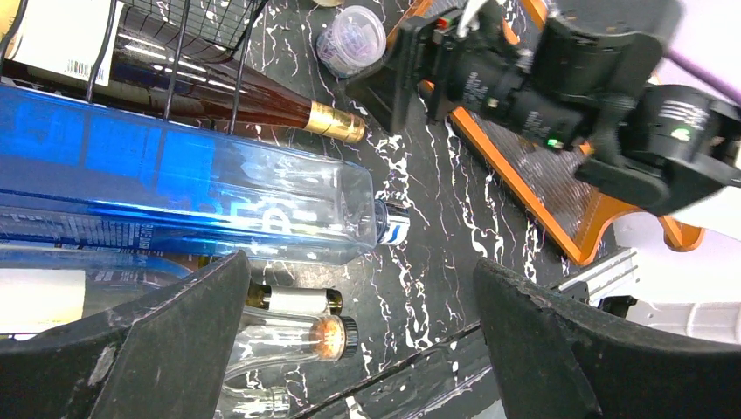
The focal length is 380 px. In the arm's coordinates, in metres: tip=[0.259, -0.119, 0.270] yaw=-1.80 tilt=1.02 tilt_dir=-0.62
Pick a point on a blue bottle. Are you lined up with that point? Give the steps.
Blue bottle: at (121, 179)
Where the gripper would land if lowered straight down: (278, 246)
Offset right in the picture ≈ -0.081 m
Offset up in the picture ≈ 0.035 m
Picture right, in the arm's axes = (cos(yaw), sin(yaw)) = (cos(-1.80), sin(-1.80)) = (-0.227, -0.974)
Picture up, in the arm's axes = (-sin(yaw), cos(yaw)) = (0.974, -0.227)
Move = offset right · picture right + offset up · picture up = -0.081 · (-0.227, -0.974) + 0.035 · (0.974, -0.227) = (0.052, 0.071) m
New position = tip + move = (0.259, -0.119) + (0.052, 0.071) = (0.311, -0.048) m
Distance to move = √(0.052² + 0.071²) = 0.088 m
Lined up (within 0.02 m)? 0.088 ≥ 0.02, so no
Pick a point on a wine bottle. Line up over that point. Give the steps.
Wine bottle: at (50, 60)
Where the gripper would land if lowered straight down: (278, 246)
Offset right in the picture ≈ -0.124 m
Offset up in the picture ≈ 0.120 m
Picture right, in the arm's axes = (cos(yaw), sin(yaw)) = (cos(-1.80), sin(-1.80)) = (-0.227, -0.974)
Picture up, in the arm's axes = (-sin(yaw), cos(yaw)) = (0.974, -0.227)
Move = offset right · picture right + offset up · picture up = -0.124 · (-0.227, -0.974) + 0.120 · (0.974, -0.227) = (0.145, 0.094) m
New position = tip + move = (0.259, -0.119) + (0.145, 0.094) = (0.404, -0.025) m
Distance to move = √(0.145² + 0.094²) = 0.173 m
Lined up before moving (within 0.02 m)? 0.173 ≥ 0.02, so no
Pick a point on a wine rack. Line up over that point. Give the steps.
Wine rack: at (219, 21)
Where the gripper would land if lowered straight down: (278, 246)
Offset right in the picture ≈ -0.006 m
Offset up in the picture ≈ 0.213 m
Picture right, in the arm's axes = (cos(yaw), sin(yaw)) = (cos(-1.80), sin(-1.80)) = (-0.227, -0.974)
Picture up, in the arm's axes = (-sin(yaw), cos(yaw)) = (0.974, -0.227)
Move = offset right · picture right + offset up · picture up = -0.006 · (-0.227, -0.974) + 0.213 · (0.974, -0.227) = (0.209, -0.043) m
New position = tip + move = (0.259, -0.119) + (0.209, -0.043) = (0.468, -0.162) m
Distance to move = √(0.209² + (-0.043)²) = 0.213 m
Lined up before moving (within 0.02 m)? 0.213 ≥ 0.02, so no
